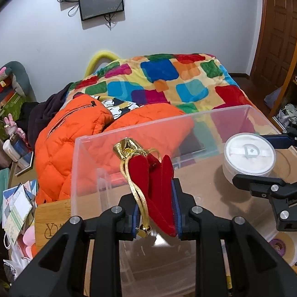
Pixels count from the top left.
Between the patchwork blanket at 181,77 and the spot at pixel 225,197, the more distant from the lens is the patchwork blanket at 181,77.
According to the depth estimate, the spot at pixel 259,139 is 12.5 cm from the camera.
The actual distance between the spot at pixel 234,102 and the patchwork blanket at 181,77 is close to 26.2 cm.
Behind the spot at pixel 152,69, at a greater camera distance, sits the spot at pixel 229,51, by 78.2 cm.
